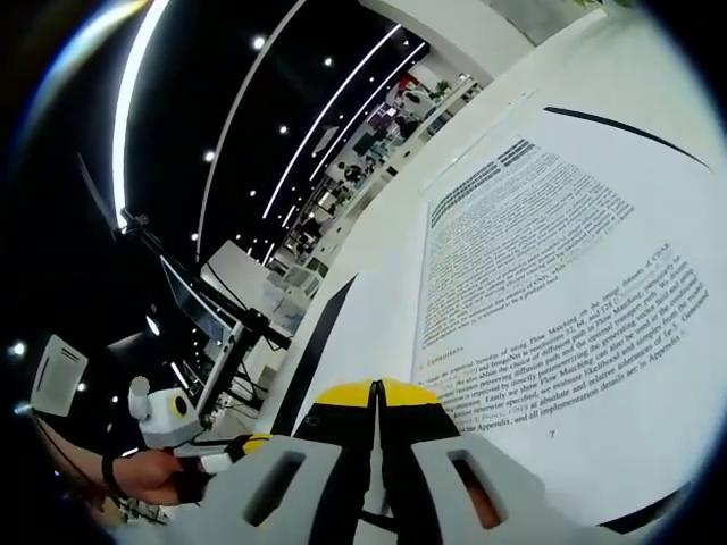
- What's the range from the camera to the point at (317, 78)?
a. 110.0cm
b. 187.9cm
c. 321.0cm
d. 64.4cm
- c.
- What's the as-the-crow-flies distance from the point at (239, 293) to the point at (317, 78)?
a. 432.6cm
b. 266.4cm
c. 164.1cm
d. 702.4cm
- a.
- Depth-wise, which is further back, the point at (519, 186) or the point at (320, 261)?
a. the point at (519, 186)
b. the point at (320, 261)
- b.
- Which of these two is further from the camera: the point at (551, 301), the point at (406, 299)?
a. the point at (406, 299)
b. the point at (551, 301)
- a.
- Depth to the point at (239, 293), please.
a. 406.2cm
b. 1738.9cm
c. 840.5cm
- a.
